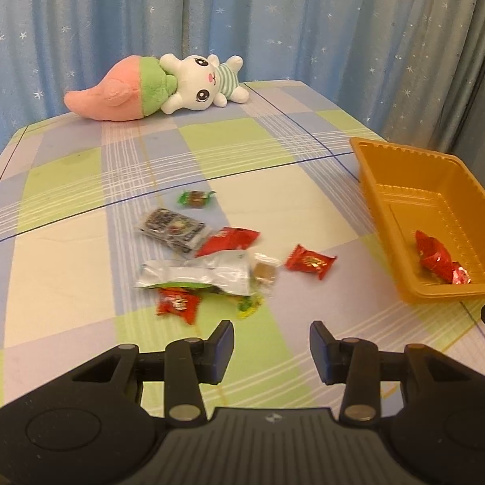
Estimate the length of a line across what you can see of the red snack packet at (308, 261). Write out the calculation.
Real span ~ 4.6 cm
Edges: (289, 255), (329, 268)
Span in the image = sqrt((329 - 289)**2 + (268 - 255)**2) = 42 px
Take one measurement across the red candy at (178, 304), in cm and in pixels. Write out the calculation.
Real span ~ 3.8 cm
Edges: (159, 298), (197, 310)
Span in the image = sqrt((197 - 159)**2 + (310 - 298)**2) = 40 px
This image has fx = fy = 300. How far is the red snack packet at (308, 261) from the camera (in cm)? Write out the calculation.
Depth = focal length * real span / span in the image = 300 * 4.6 / 42 = 32.9 cm
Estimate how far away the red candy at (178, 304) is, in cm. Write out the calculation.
Depth = focal length * real span / span in the image = 300 * 3.8 / 40 = 28.5 cm
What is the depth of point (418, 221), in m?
0.401
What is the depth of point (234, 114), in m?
0.557
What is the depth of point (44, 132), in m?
0.489
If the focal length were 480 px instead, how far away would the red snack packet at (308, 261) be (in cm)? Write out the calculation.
Depth = focal length * real span / span in the image = 480 * 4.6 / 42 = 52.6 cm
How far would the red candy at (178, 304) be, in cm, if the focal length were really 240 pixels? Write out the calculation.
Depth = focal length * real span / span in the image = 240 * 3.8 / 40 = 22.8 cm
